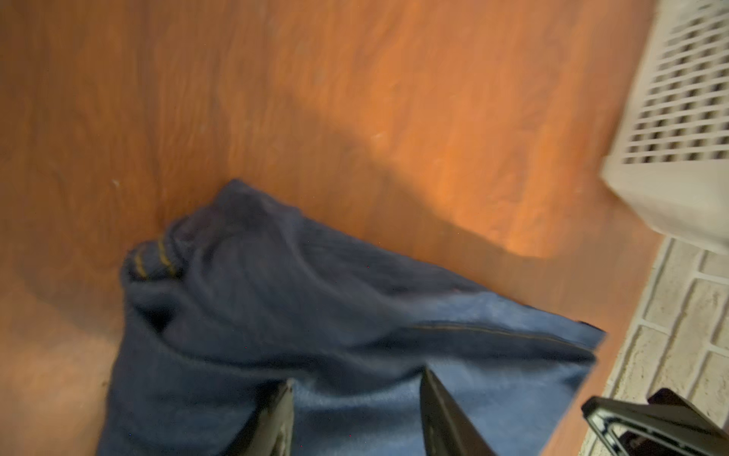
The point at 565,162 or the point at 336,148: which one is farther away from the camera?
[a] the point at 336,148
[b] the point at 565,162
[b] the point at 565,162
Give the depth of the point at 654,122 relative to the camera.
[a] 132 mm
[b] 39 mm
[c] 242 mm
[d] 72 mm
[c] 242 mm
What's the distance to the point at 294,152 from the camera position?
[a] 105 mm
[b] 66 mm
[a] 105 mm
